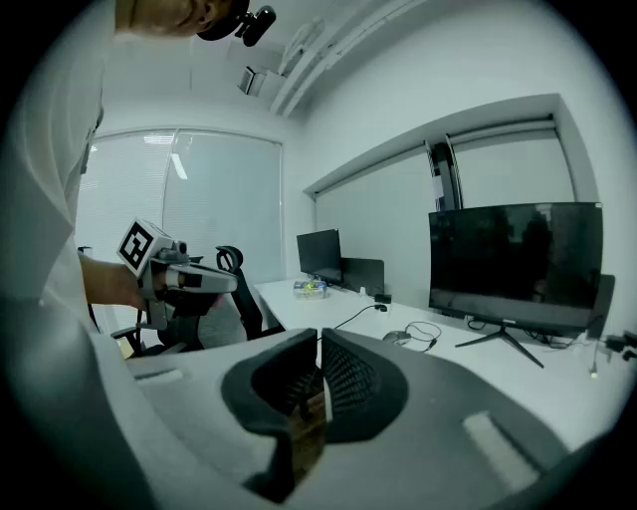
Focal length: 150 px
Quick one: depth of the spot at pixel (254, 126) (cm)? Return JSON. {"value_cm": 136.1}
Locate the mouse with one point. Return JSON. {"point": [396, 335]}
